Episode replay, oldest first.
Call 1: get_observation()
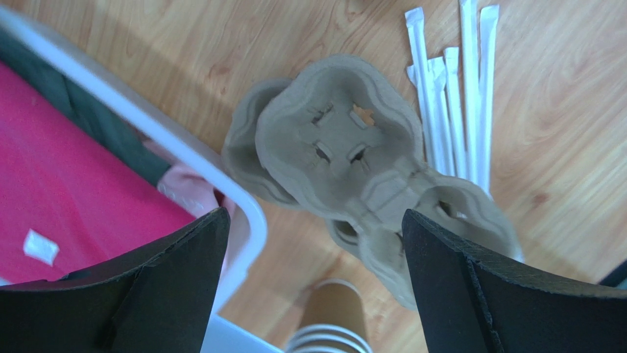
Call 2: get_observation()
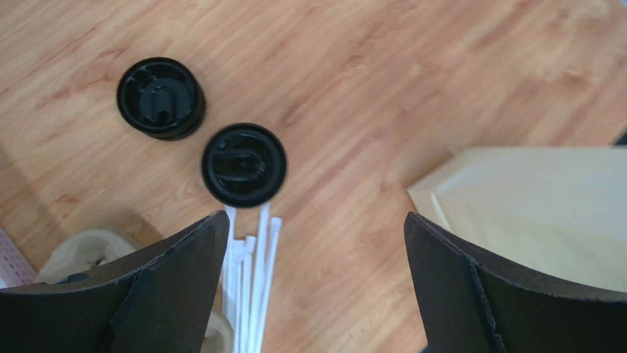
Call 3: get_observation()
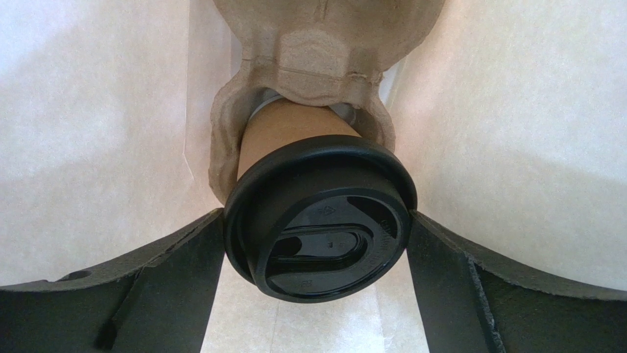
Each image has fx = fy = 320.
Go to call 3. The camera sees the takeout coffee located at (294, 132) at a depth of 14 cm.
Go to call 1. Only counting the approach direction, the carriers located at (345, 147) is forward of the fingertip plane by 11 cm.
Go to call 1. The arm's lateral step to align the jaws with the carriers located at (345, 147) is 2 cm to the right.
